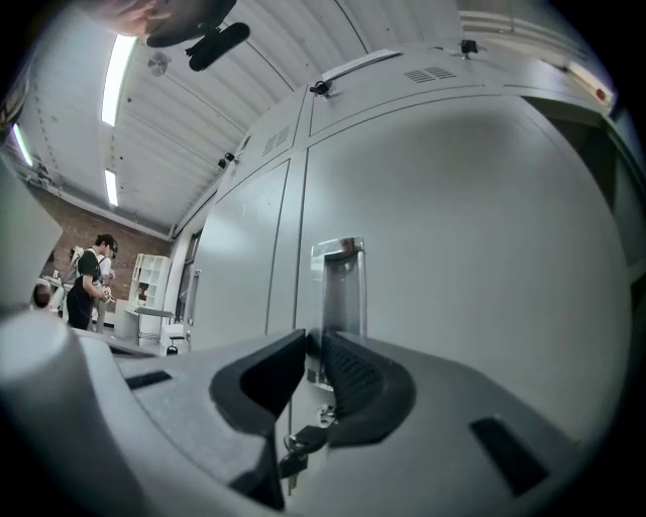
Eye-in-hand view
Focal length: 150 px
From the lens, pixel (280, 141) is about 24 cm away.
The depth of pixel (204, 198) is 206 cm.
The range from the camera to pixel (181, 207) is 241 cm.
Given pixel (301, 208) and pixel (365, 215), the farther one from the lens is pixel (301, 208).
